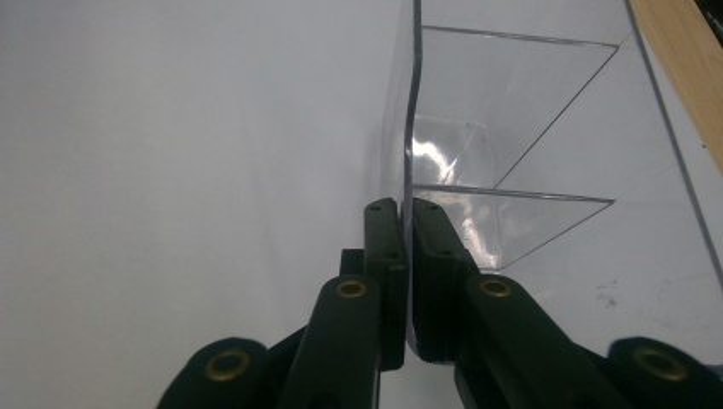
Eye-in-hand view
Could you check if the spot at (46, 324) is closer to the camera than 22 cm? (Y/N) Y
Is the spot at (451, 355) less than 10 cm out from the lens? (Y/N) Y
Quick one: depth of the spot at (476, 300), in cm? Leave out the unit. 6.7
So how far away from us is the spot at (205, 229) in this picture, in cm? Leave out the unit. 18.3
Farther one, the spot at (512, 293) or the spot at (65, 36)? spot at (65, 36)
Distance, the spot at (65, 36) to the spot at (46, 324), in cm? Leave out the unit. 15.1
